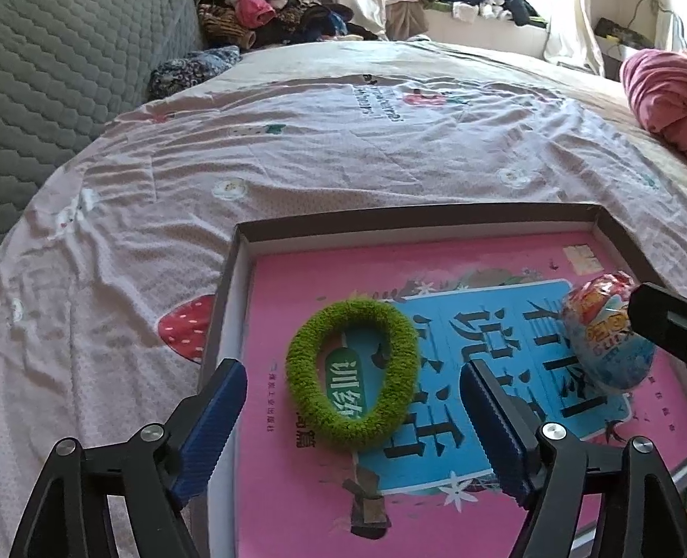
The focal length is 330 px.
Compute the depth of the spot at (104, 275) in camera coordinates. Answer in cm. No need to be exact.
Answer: About 23cm from the camera.
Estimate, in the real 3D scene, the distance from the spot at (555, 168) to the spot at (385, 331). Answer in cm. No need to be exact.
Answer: ~28cm
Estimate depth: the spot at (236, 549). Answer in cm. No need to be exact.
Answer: Depth: 11cm.
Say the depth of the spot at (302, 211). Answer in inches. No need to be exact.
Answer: About 11in.
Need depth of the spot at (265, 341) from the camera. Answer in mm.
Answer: It's about 192mm away.
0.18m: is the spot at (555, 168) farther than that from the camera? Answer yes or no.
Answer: Yes.
